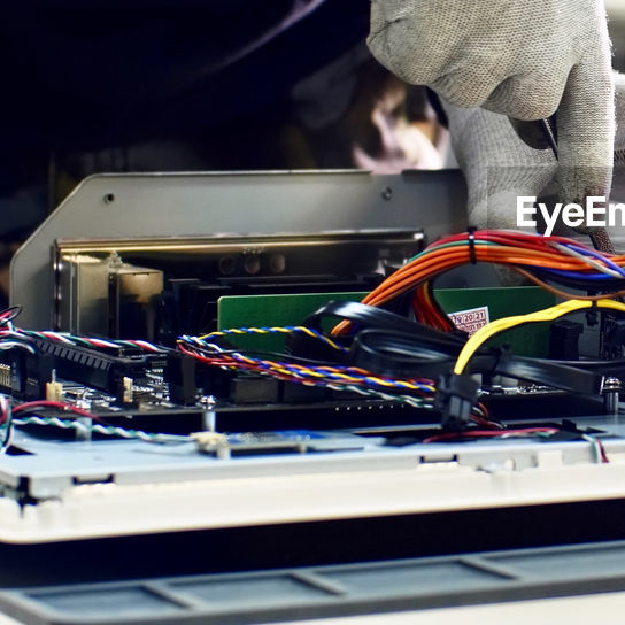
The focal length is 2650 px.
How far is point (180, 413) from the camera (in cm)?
108.3
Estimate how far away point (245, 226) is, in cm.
128.2
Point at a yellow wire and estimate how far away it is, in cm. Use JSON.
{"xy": [527, 319], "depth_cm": 112.3}
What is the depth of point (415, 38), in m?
1.249
